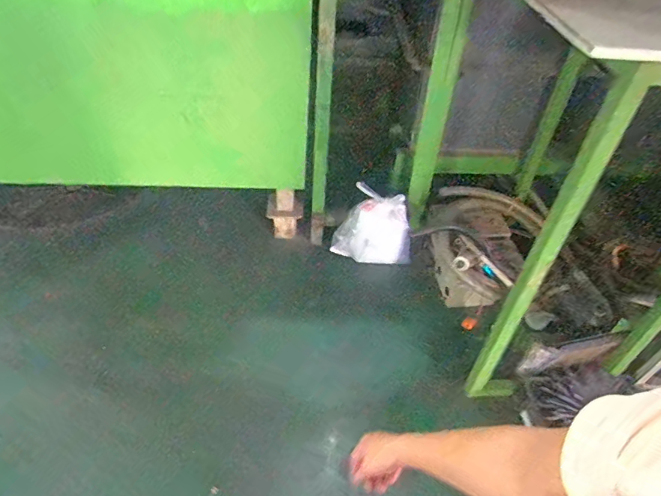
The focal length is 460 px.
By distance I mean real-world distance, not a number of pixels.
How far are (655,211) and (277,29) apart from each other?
46.72 inches

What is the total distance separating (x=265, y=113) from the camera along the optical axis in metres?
1.679

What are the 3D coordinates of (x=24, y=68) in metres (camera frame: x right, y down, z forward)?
(-1.040, -0.610, 1.573)

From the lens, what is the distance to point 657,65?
789 millimetres

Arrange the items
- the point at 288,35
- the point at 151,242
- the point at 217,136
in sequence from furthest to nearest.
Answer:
1. the point at 151,242
2. the point at 217,136
3. the point at 288,35

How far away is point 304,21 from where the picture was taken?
4.654 ft

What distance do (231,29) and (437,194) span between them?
1.043m

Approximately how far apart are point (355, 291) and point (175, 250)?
820 millimetres

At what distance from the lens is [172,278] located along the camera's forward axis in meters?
2.071

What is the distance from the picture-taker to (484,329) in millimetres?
1731

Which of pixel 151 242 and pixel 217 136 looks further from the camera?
pixel 151 242

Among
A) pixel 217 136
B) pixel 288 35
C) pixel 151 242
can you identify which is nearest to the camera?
pixel 288 35

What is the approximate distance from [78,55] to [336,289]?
1305 mm

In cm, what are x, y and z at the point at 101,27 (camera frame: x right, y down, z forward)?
(-74.2, -71.3, 149.4)

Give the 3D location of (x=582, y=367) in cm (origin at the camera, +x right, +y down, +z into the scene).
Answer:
(82.4, 39.2, 151.0)

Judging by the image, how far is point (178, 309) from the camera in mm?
2068

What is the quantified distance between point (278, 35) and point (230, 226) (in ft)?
2.901

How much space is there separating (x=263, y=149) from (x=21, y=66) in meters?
0.848

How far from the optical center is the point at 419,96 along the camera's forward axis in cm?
186.0

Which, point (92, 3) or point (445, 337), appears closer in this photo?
point (92, 3)

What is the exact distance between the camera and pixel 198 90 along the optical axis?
1.666 metres

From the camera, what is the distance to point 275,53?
4.847 feet

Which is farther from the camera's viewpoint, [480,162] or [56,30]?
[480,162]
